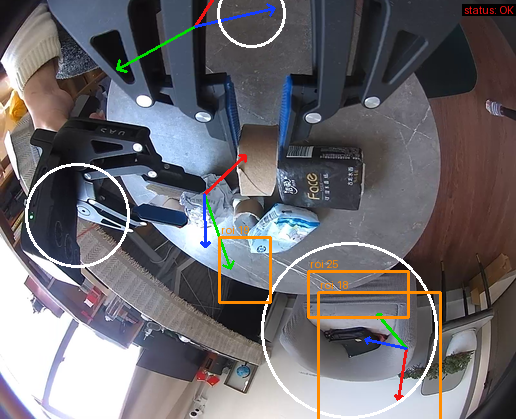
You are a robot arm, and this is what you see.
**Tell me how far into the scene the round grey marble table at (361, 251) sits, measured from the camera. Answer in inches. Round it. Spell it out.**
nine inches

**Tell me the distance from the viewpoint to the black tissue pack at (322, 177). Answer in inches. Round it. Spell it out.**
six inches

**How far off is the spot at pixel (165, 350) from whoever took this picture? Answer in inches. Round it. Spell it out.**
forty-one inches

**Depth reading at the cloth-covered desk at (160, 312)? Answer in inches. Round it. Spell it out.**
thirty inches

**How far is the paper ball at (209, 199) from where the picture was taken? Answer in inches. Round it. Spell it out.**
eight inches

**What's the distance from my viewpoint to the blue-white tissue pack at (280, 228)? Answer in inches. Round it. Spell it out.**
eight inches

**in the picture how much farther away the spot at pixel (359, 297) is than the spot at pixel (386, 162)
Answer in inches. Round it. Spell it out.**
twenty-six inches

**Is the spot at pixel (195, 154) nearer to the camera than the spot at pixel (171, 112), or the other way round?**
the spot at pixel (171, 112)

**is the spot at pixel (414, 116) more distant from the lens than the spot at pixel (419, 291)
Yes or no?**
no

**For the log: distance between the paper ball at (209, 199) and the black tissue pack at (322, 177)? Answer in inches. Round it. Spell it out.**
four inches

